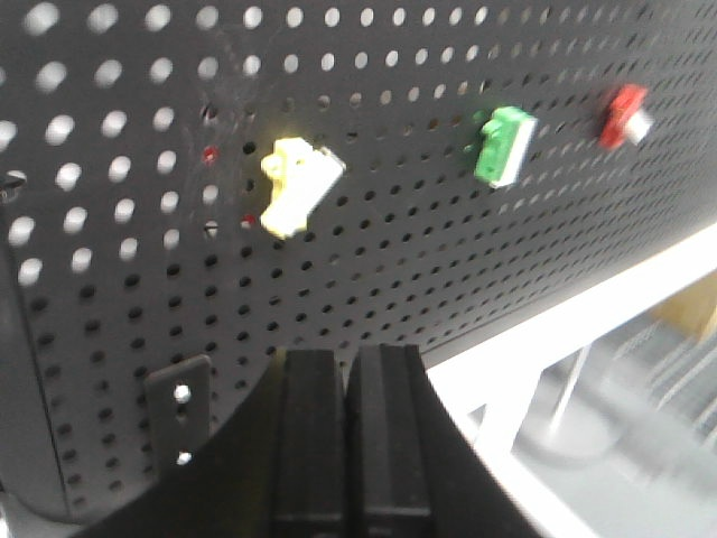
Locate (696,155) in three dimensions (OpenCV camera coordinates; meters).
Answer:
(0.310, -0.079, 0.488)

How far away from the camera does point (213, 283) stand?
0.235 meters

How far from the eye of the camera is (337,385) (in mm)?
96

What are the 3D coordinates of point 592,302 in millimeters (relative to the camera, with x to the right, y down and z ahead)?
(222, 52, 497)

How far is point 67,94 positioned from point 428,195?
0.580 ft

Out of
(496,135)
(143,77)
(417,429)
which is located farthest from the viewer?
(496,135)

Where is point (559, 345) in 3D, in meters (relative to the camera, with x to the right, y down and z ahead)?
(0.177, 0.084, 0.456)

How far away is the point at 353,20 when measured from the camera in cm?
21.3

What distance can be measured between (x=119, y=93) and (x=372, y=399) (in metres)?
0.137

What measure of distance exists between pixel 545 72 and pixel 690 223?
376 mm

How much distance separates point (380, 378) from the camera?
0.097 metres

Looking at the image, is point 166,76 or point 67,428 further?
point 67,428

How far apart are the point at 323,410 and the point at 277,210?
0.137 m

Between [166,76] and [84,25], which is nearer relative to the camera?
[84,25]

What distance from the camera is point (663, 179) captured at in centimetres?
47.2

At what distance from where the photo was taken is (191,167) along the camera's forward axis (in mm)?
204

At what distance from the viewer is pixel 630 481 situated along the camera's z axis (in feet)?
4.547

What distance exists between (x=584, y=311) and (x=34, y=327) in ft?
1.421

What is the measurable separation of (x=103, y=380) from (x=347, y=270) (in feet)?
0.399

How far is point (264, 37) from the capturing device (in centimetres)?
19.6

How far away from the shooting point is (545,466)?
4.852 feet

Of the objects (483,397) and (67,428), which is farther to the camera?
(483,397)

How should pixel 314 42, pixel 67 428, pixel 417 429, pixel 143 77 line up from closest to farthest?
pixel 417 429
pixel 143 77
pixel 314 42
pixel 67 428
